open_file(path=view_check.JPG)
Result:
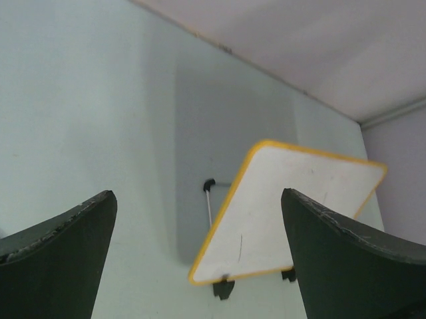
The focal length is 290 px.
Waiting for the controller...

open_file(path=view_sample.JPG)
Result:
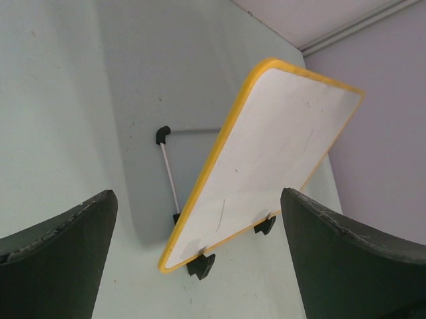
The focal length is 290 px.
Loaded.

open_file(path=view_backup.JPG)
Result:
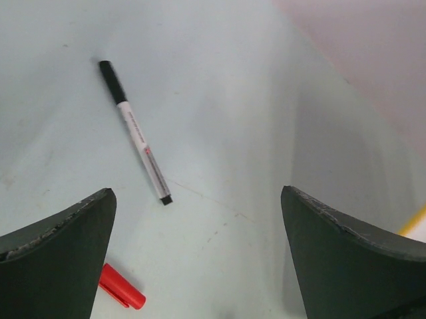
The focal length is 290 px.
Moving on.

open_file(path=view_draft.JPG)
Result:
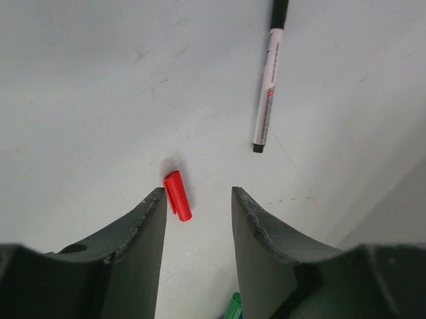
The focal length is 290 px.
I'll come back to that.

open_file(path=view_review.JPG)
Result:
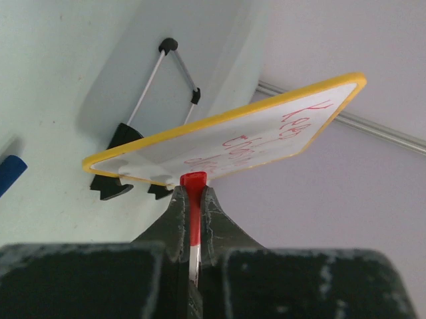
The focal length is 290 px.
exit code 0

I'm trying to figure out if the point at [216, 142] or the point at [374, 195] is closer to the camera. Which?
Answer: point at [216, 142]
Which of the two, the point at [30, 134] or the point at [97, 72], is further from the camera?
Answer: point at [97, 72]
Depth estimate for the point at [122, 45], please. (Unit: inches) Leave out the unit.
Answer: 9.1
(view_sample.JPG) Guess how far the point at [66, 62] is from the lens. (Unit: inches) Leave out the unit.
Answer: 10.4
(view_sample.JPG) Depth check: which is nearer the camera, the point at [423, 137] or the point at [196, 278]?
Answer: point at [196, 278]
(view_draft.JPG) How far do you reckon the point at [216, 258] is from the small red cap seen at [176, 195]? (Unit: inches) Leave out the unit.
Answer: 3.2
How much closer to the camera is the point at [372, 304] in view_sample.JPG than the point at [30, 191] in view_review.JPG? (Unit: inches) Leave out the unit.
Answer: 5.0
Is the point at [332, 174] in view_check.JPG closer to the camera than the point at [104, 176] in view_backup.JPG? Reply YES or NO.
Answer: NO
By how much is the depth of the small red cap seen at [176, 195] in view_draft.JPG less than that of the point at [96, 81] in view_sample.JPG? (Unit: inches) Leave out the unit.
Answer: 2.3
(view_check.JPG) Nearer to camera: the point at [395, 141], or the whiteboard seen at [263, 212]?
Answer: whiteboard seen at [263, 212]
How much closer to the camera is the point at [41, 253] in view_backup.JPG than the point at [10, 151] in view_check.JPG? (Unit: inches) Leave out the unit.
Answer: 8.8
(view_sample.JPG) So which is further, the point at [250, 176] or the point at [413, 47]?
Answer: point at [413, 47]
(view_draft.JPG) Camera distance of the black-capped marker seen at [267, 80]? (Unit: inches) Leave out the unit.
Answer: 9.3
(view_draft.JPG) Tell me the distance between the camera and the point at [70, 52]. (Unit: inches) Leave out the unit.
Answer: 7.2
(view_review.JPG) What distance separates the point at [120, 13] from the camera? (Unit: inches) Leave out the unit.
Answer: 8.3
